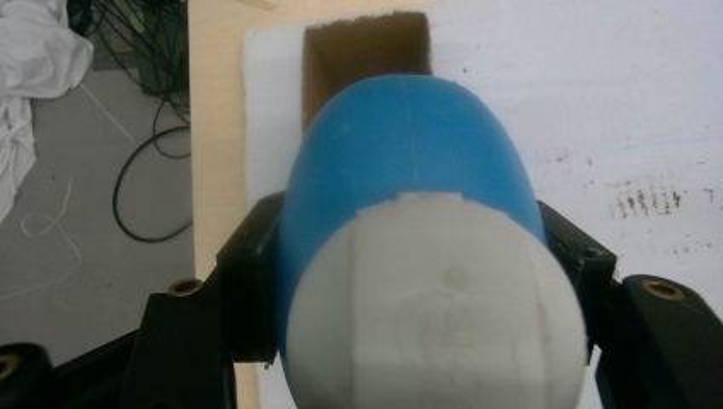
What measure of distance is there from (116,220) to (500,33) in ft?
3.85

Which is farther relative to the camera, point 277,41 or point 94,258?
point 94,258

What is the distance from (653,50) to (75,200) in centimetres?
143.4

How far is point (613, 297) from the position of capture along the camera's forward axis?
0.07 metres

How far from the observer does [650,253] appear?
1.270 feet

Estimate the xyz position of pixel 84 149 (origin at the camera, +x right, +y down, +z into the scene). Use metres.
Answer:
(-0.873, -0.174, 1.159)

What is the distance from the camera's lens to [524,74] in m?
0.42

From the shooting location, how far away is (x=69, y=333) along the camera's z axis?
1.12 m

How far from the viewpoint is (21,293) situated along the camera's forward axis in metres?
1.15

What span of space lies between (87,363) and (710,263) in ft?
1.70

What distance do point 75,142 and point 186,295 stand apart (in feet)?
4.65

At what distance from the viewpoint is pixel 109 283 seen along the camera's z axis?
1114 mm

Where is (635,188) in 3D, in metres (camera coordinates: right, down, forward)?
(0.297, -0.017, 0.395)

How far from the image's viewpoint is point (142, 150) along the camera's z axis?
1131 millimetres

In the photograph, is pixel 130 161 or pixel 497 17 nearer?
pixel 497 17

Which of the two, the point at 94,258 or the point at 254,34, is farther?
the point at 94,258

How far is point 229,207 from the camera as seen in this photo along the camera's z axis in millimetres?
460
